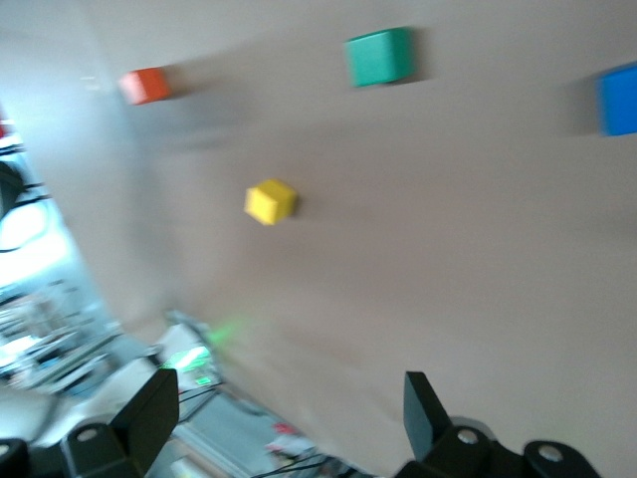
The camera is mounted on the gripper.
Q1. Moving sideways at a steady speed, the blue block at pixel (618,85) would exit the picture quickest by heading which way, left or right?
[1] left
[2] right
A1. [2] right

Q2. If the gripper moved a little to the left in this view, would it get closer to the blue block at pixel (618,85)?
[1] yes
[2] no
A2. [2] no

